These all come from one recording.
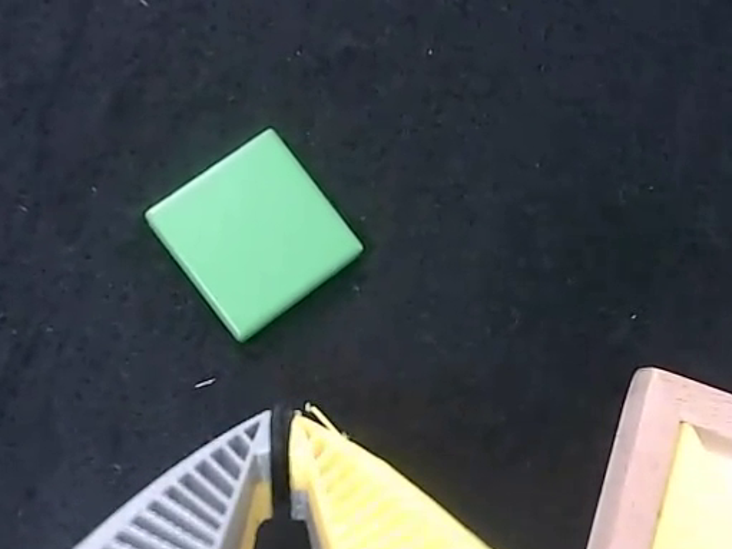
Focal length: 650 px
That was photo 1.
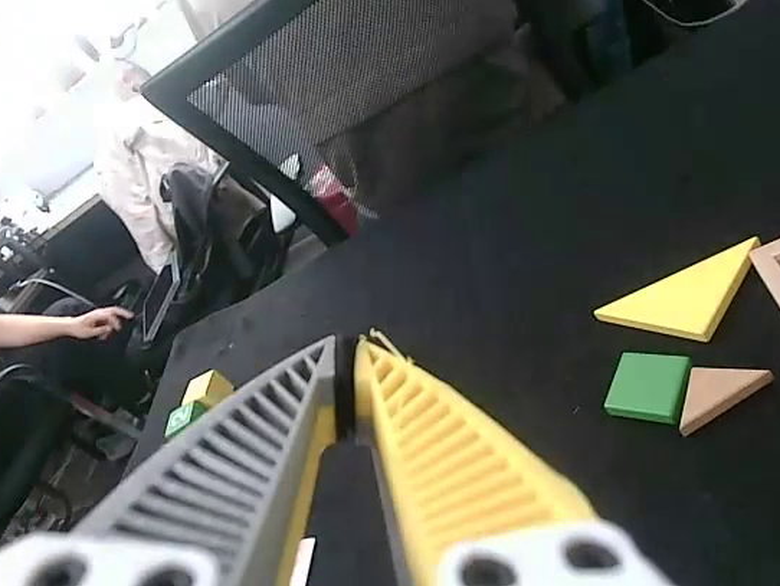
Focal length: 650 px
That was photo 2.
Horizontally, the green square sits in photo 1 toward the left.
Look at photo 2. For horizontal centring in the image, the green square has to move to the left.
